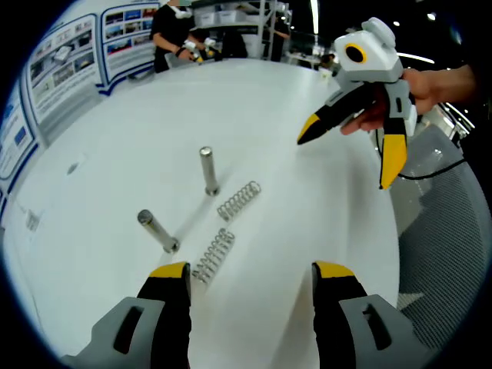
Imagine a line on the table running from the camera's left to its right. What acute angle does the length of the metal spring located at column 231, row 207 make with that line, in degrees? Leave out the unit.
48
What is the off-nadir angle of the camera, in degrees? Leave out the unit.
41
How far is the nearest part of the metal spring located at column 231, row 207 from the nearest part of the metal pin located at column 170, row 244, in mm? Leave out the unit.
49
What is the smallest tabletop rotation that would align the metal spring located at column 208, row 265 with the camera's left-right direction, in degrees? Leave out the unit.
62
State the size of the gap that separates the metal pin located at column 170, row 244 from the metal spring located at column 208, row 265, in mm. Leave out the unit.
23
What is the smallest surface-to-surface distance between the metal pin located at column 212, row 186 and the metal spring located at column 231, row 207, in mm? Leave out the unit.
15
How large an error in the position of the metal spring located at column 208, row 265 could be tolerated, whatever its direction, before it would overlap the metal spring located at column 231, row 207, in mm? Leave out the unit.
10
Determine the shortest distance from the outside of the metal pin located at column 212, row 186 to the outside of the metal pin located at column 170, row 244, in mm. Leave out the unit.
60
